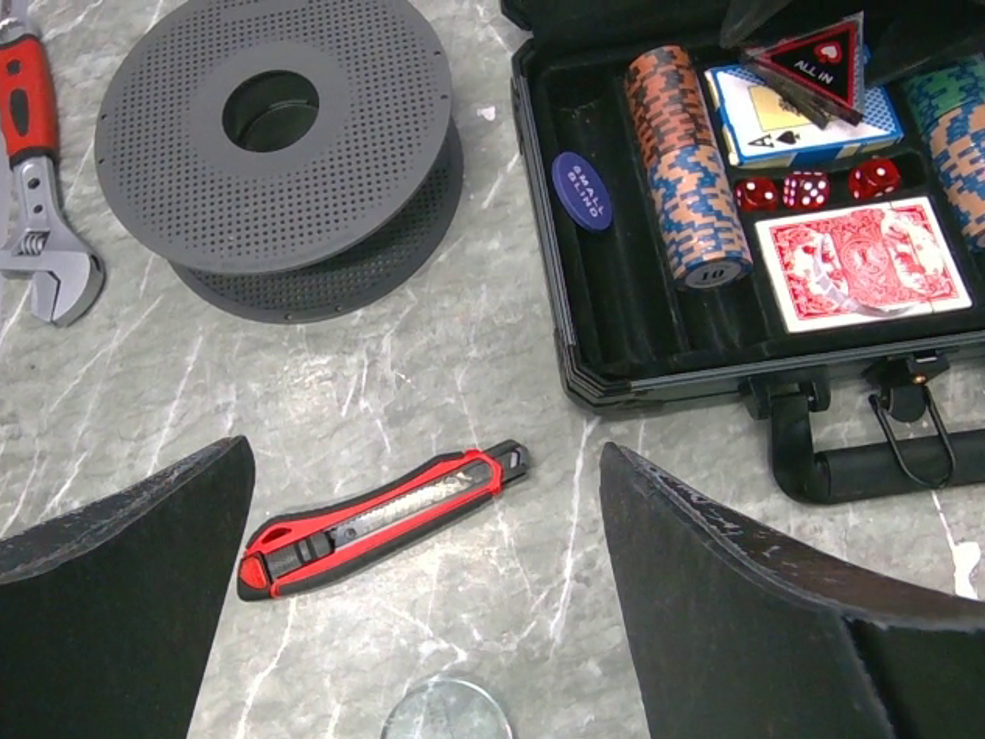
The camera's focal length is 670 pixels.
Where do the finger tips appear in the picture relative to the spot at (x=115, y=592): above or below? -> Above
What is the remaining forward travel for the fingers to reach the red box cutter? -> 7 centimetres
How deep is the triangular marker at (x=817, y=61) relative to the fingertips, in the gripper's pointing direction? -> 28 centimetres
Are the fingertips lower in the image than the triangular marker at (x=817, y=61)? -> Yep
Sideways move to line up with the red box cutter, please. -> Left: 6 centimetres
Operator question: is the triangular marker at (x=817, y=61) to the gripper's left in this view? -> Nope
